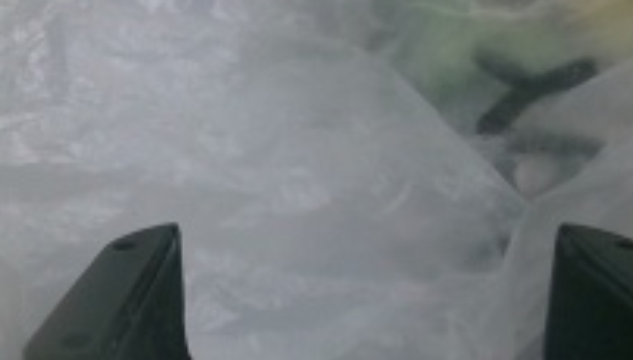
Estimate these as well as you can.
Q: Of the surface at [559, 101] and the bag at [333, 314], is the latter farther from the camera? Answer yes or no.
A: no
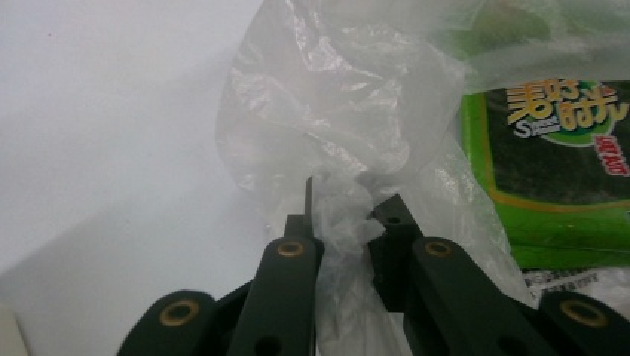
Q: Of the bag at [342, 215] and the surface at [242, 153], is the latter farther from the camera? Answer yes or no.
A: yes
